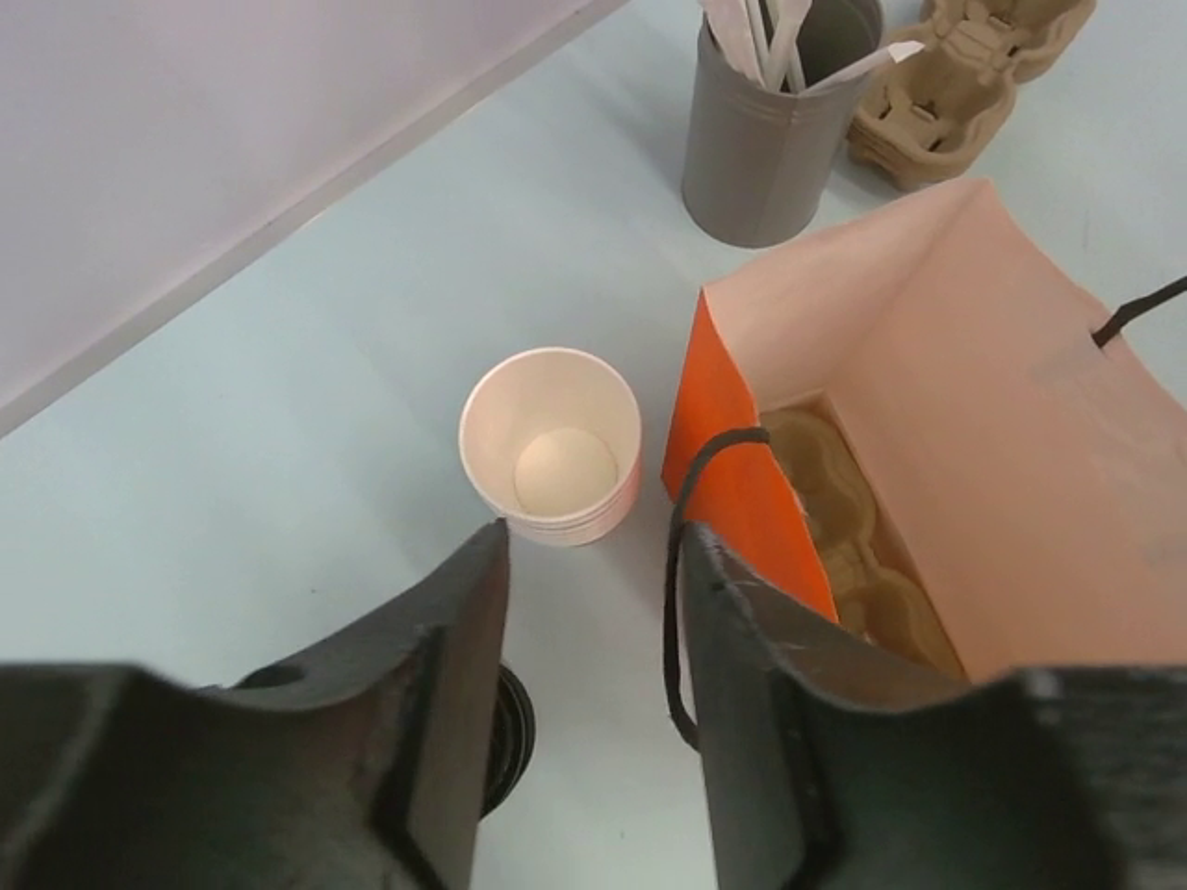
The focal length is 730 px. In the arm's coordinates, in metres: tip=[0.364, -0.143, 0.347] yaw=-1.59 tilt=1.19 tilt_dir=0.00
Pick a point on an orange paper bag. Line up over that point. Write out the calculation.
Orange paper bag: pixel (1021, 445)
Where the gripper would land: (626, 635)
Gap right in the image ~ 0.176 m
Gap up in the image ~ 0.067 m
Image right, in the arm's axes = (cos(yaw), sin(yaw)) = (cos(-1.59), sin(-1.59)) = (-0.019, -1.000)
Image up, in the arm's axes = (-sin(yaw), cos(yaw)) = (1.000, -0.019)
Move = gap right * image right + gap up * image up = 0.176 * (-0.019, -1.000) + 0.067 * (1.000, -0.019) = (0.064, -0.177) m
Target = tip + move = (0.364, -0.143) + (0.064, -0.177) = (0.428, -0.320) m
Length of the move = sqrt(0.064**2 + (-0.177)**2) = 0.188 m
Already lined up (within 0.02 m)? 0.188 >= 0.02, so no
